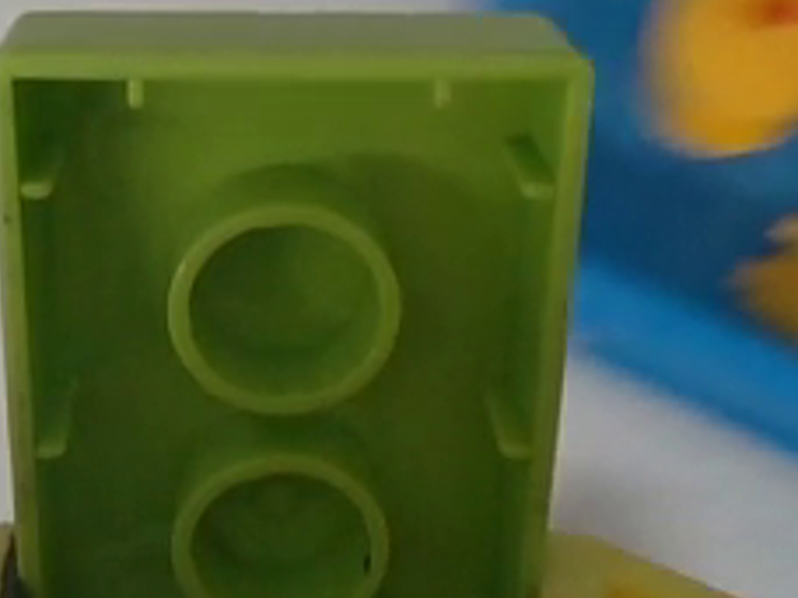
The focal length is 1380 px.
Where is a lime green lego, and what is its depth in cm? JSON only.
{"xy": [295, 229], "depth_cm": 8.5}
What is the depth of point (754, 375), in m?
0.278
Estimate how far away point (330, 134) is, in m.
0.085
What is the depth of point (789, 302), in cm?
31.6
